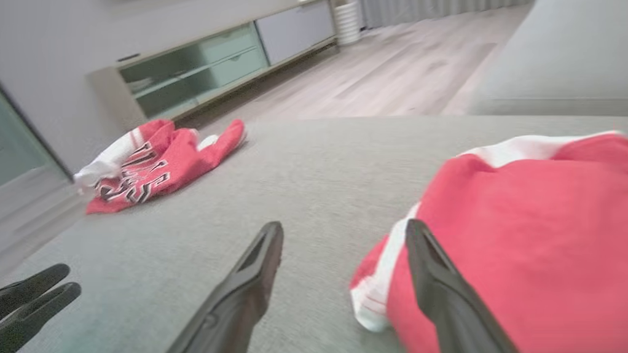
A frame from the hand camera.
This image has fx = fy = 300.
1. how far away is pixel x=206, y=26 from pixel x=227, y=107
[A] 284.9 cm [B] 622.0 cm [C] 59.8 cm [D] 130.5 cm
C
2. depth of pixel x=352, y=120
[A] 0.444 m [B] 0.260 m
A
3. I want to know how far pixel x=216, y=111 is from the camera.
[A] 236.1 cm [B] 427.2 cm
A
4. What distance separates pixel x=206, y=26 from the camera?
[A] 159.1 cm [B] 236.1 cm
B
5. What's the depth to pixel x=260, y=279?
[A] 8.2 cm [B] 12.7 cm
A
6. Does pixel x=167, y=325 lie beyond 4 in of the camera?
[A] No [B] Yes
B
